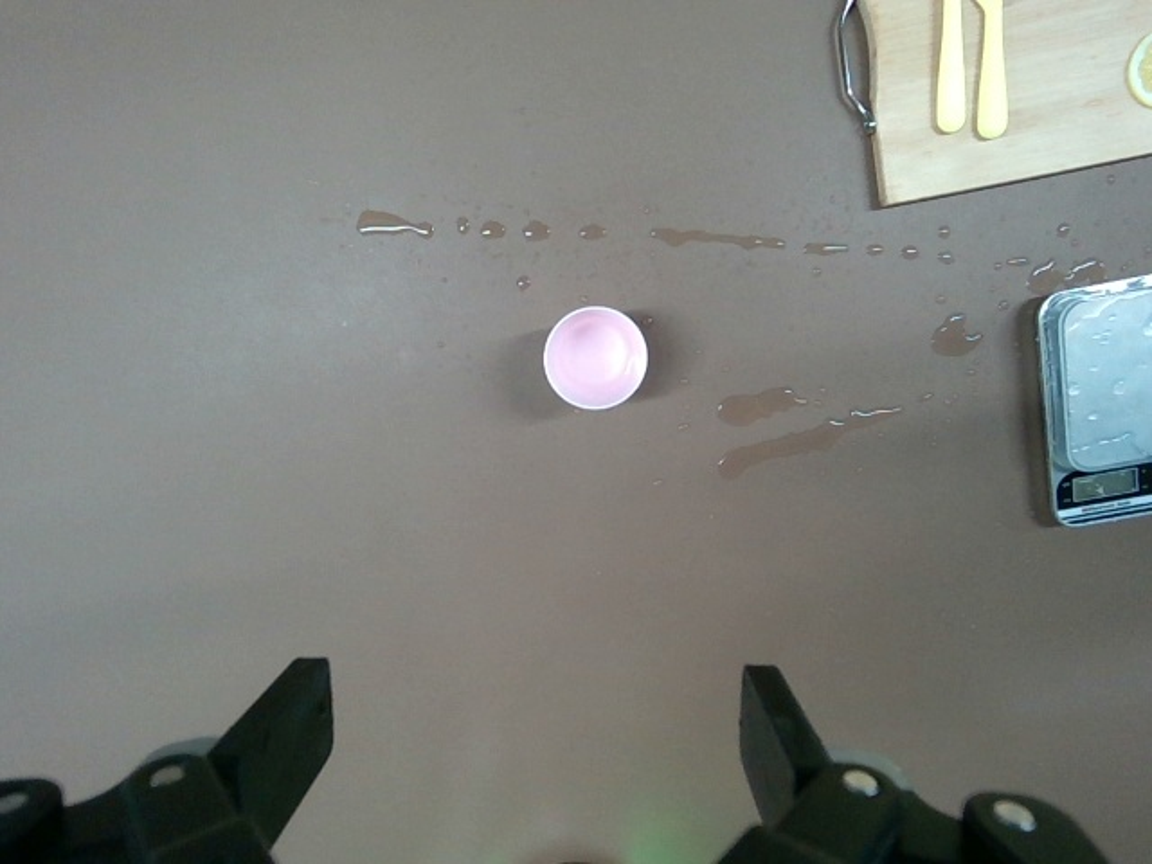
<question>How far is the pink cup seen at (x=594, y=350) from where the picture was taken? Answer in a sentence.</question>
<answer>The pink cup seen at (x=594, y=350) sits 56.4 centimeters from the camera.</answer>
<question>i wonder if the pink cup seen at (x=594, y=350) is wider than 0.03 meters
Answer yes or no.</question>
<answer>yes</answer>
